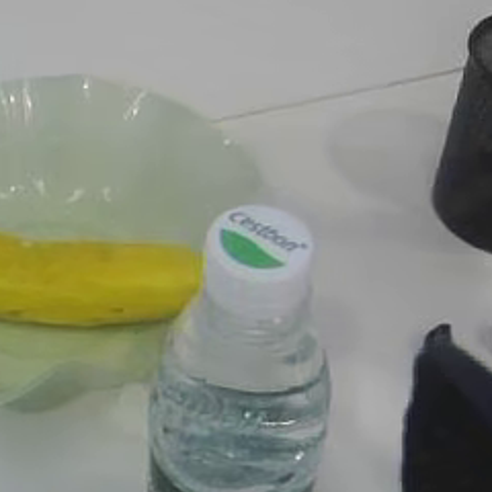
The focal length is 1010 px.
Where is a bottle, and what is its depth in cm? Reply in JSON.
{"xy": [240, 392], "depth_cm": 31.0}
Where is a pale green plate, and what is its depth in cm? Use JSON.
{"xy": [46, 156], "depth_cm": 56.3}
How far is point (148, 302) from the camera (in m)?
0.473
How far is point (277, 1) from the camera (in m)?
0.741
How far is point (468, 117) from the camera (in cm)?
51.8
